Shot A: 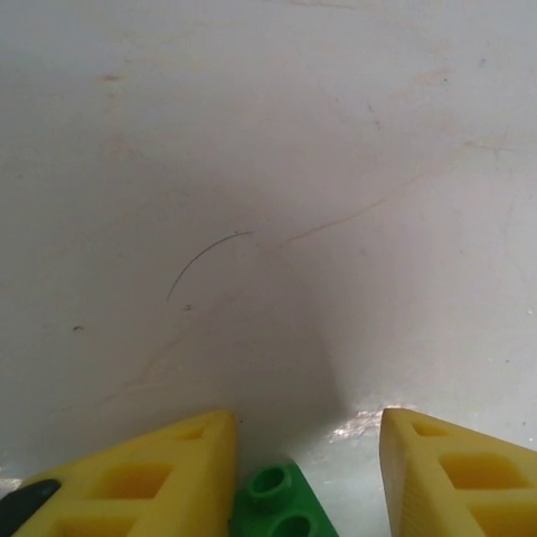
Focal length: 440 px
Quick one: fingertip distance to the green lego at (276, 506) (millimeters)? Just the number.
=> 16
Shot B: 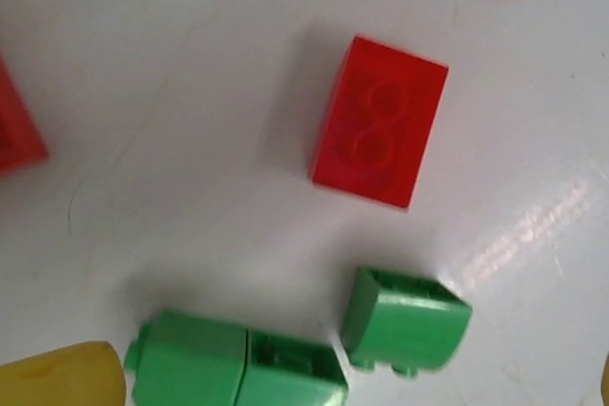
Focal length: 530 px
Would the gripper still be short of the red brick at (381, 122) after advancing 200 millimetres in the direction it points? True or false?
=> false
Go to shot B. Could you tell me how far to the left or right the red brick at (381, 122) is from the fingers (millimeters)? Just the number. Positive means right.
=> +7
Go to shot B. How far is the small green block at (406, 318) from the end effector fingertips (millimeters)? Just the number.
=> 69
